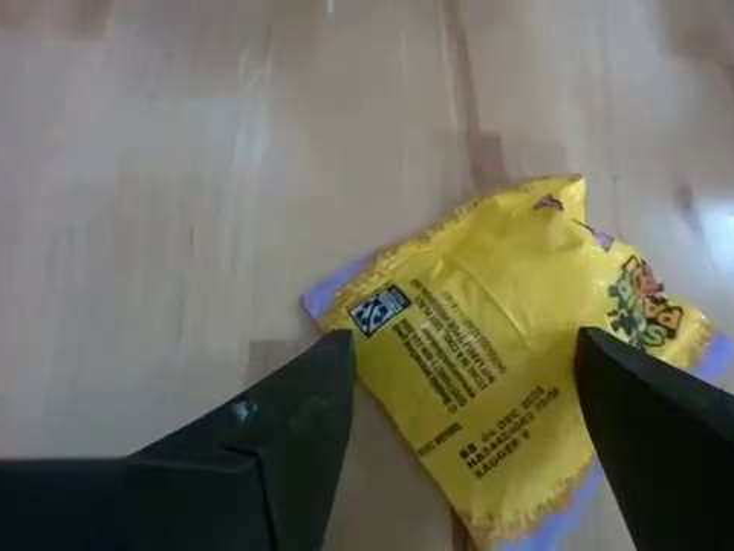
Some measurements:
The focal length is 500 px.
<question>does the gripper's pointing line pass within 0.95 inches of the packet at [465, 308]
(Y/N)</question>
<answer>Y</answer>
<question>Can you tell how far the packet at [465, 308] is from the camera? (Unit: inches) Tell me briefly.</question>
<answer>Approximately 4 inches.</answer>
